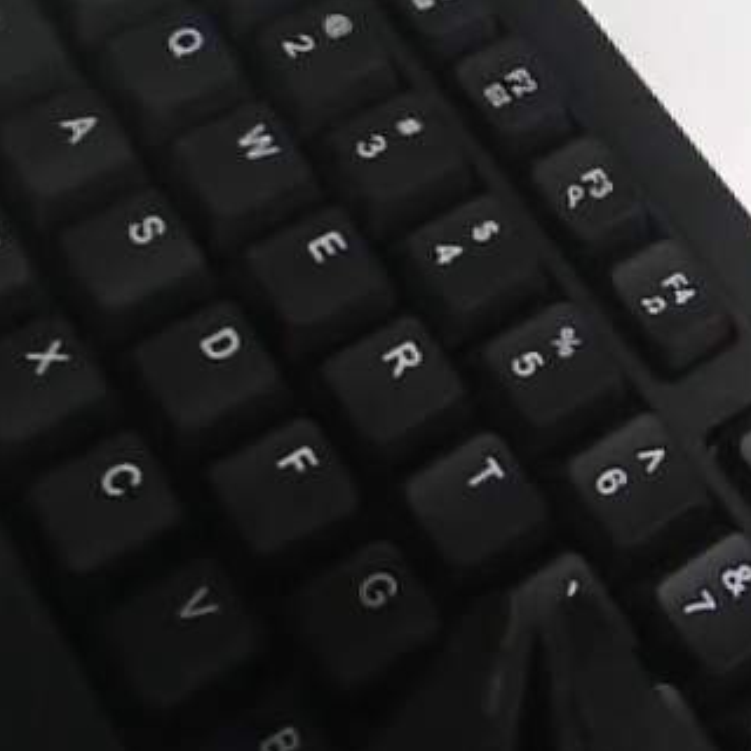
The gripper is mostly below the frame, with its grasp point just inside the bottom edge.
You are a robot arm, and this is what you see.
What is the two-direction offset between the gripper axis and the keyboard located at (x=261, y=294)?
Approximately 1.4 inches to the left and 1.4 inches up.

Suppose you drive the end effector forward by 3 inches. Would you still come up short of the keyboard? True or false?
false

